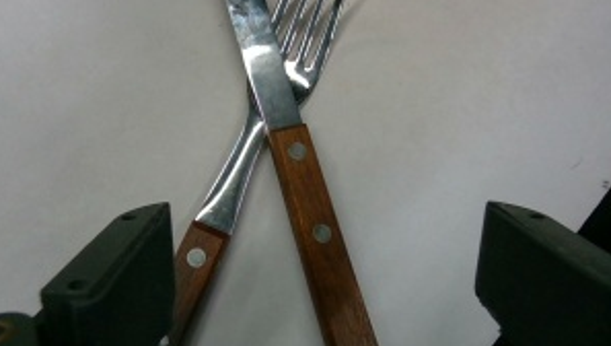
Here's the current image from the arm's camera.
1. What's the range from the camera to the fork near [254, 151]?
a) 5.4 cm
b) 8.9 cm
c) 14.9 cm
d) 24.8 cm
c
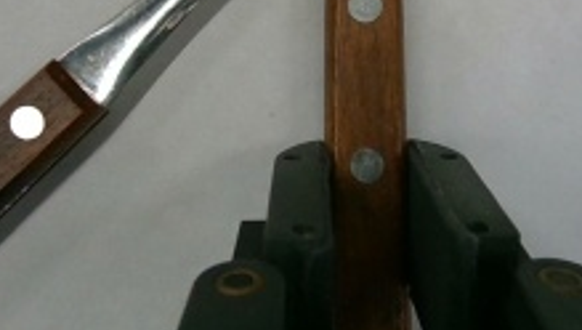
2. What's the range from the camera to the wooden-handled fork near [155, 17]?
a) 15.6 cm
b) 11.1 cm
b
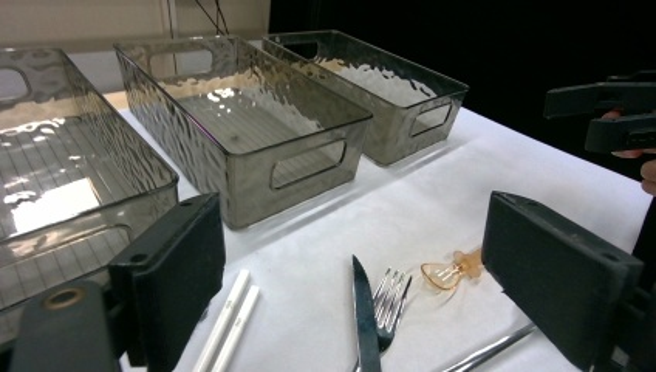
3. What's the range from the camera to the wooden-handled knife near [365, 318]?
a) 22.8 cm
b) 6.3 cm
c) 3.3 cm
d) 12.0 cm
a
